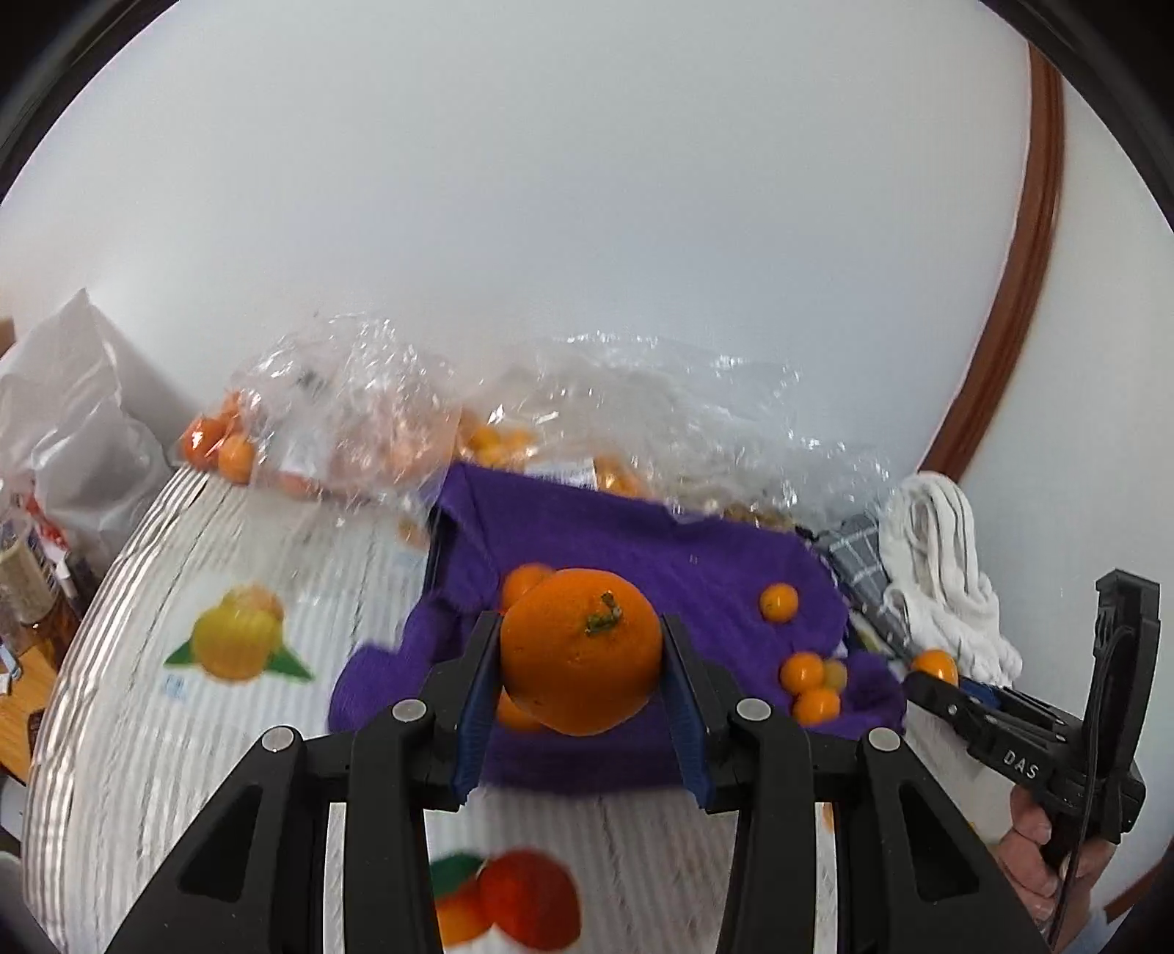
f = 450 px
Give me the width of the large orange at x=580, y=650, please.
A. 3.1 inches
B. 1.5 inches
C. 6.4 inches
B

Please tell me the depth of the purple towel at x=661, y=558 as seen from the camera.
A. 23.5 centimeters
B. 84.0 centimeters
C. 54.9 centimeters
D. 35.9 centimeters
D

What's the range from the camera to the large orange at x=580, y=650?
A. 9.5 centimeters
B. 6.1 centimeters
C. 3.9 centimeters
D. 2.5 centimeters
A

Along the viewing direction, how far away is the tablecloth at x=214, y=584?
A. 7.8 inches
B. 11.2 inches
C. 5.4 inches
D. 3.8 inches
A

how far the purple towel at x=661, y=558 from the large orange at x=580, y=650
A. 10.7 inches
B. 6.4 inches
A

